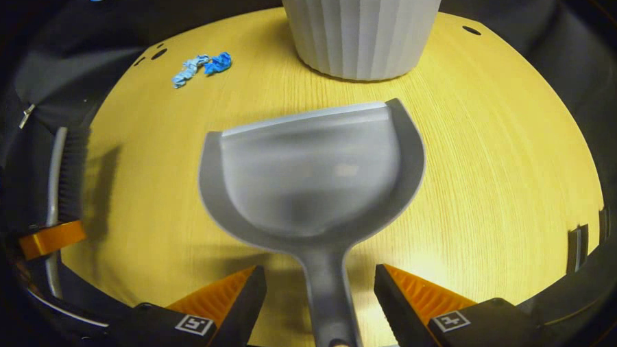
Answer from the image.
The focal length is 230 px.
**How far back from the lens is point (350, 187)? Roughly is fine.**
8 in

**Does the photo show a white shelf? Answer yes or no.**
no

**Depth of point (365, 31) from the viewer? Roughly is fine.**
7 in

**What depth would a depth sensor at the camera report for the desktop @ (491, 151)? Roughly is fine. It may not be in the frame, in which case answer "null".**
7 in

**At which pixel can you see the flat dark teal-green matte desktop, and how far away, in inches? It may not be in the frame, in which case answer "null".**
null

